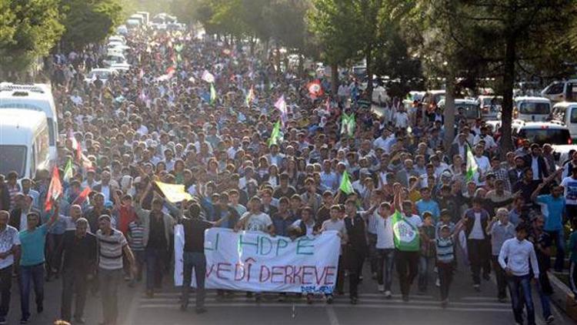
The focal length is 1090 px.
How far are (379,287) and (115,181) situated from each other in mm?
4905

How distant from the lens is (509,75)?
2650cm

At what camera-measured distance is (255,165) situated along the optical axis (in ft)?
69.6

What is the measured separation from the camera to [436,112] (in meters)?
34.8

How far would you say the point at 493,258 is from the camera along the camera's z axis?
1592 cm

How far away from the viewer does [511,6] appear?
25.7 meters

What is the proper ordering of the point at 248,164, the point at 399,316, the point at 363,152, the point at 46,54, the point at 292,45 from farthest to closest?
1. the point at 292,45
2. the point at 46,54
3. the point at 363,152
4. the point at 248,164
5. the point at 399,316

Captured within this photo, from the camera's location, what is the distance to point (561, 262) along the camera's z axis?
17.3m

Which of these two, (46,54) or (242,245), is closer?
(242,245)

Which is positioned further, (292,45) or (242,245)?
(292,45)

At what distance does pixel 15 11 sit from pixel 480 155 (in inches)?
799

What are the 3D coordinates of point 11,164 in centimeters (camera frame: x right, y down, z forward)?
(-486, 3, 1906)

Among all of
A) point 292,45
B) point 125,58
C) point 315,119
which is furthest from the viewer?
point 125,58

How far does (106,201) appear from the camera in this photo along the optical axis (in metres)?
17.2

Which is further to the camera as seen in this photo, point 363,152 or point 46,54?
point 46,54

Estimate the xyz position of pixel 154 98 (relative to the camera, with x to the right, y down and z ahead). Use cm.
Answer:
(-465, -223, 3769)

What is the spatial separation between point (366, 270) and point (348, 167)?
325 centimetres

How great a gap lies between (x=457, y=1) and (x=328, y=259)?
12633 mm

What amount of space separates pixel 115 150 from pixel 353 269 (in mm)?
7863

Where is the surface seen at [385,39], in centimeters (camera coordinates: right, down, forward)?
(353, -448, 3972)

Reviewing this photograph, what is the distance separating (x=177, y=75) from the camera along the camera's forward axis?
53250 millimetres

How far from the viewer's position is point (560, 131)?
2780 cm

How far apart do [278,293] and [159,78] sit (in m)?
34.4
